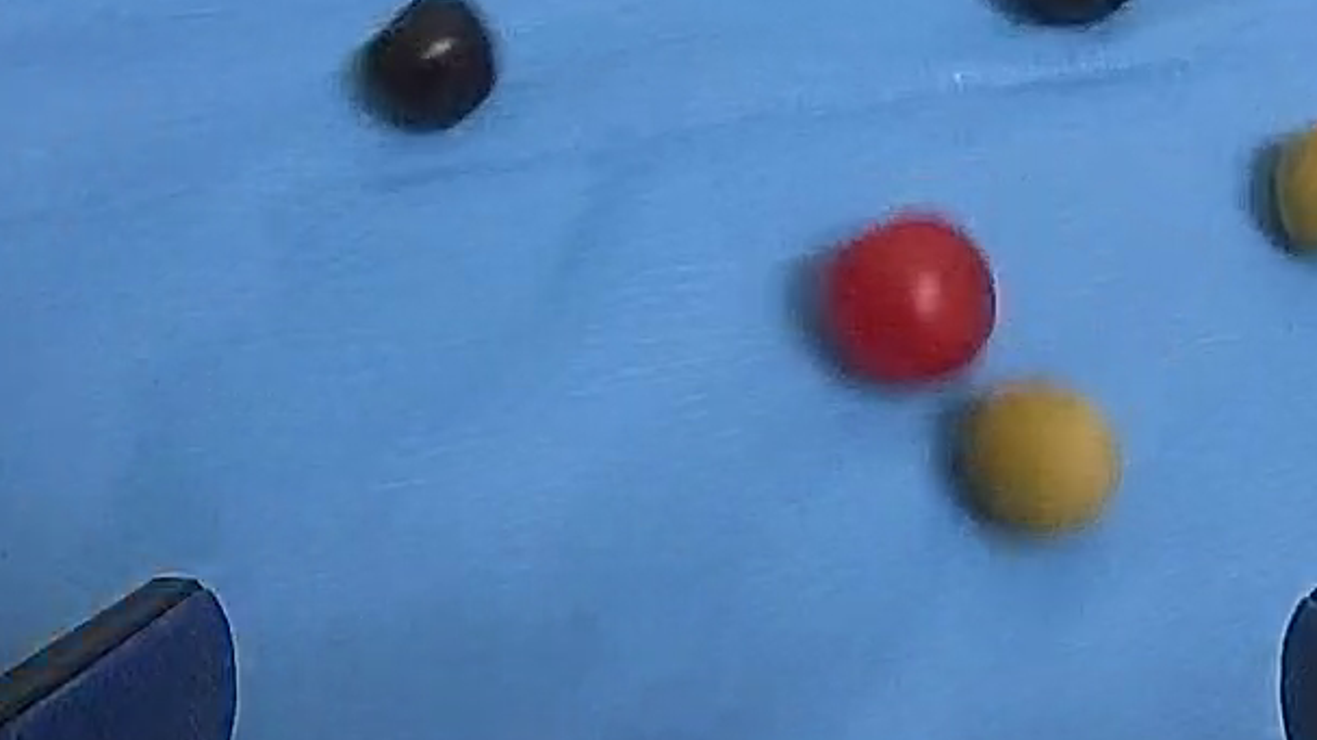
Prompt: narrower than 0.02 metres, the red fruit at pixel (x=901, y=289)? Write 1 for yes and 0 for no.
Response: 0

